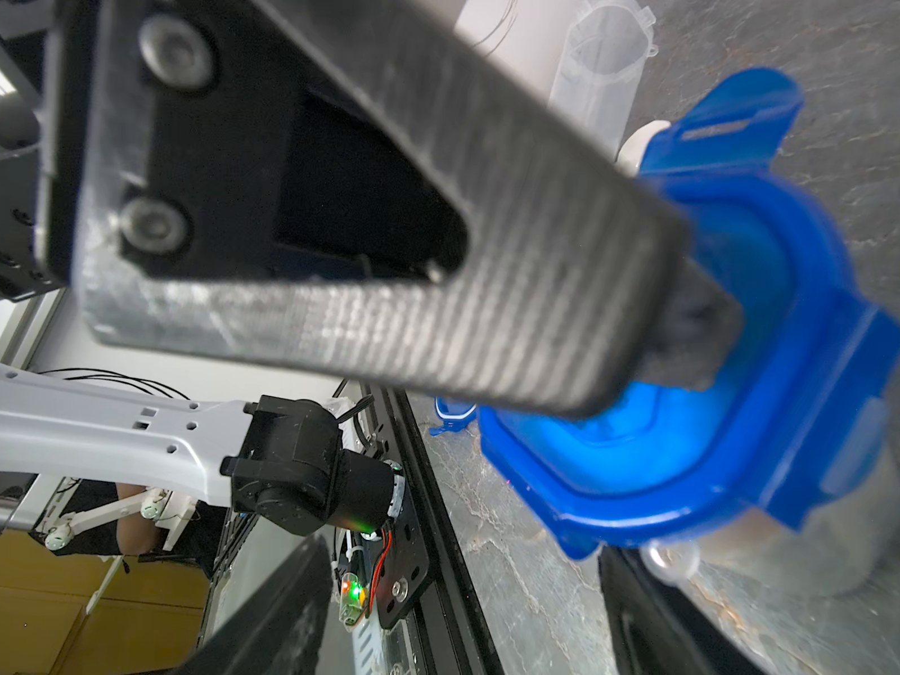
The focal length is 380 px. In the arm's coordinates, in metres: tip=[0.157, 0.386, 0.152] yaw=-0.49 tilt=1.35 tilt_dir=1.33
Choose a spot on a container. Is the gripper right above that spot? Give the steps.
Container: at (610, 48)
Where the gripper would land: (709, 629)
Gap right in the image ~ 0.110 m, ignoring height (the point only appears left of the landing spot because of the viewpoint)
Gap up in the image ~ 0.404 m
Image right, in the arm's axes = (cos(yaw), sin(yaw)) = (cos(-0.49), sin(-0.49)) = (0.882, -0.471)
Image up, in the arm's axes = (-sin(yaw), cos(yaw)) = (0.471, 0.882)
Move = gap right * image right + gap up * image up = 0.110 * (0.882, -0.471) + 0.404 * (0.471, 0.882) = (0.287, 0.305) m
Goal = tip + move = (0.157, 0.386) + (0.287, 0.305) = (0.444, 0.691) m
Distance to move = sqrt(0.287**2 + 0.305**2) = 0.419 m
Lined up (within 0.02 m)? 0.419 >= 0.02, so no
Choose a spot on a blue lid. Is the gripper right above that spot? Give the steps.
Blue lid: at (629, 484)
Where the gripper would land: (709, 629)
Gap right in the image ~ 0.046 m, ignoring height (the point only appears left of the landing spot because of the viewpoint)
Gap up in the image ~ 0.002 m
Image right, in the arm's axes = (cos(yaw), sin(yaw)) = (cos(-0.49), sin(-0.49)) = (0.882, -0.471)
Image up, in the arm's axes = (-sin(yaw), cos(yaw)) = (0.471, 0.882)
Move = gap right * image right + gap up * image up = 0.046 * (0.882, -0.471) + 0.002 * (0.471, 0.882) = (0.042, -0.020) m
Goal = tip + move = (0.157, 0.386) + (0.042, -0.020) = (0.199, 0.366) m
Distance to move = sqrt(0.042**2 + (-0.020)**2) = 0.047 m
Lined up (within 0.02 m)? 0.047 >= 0.02, so no
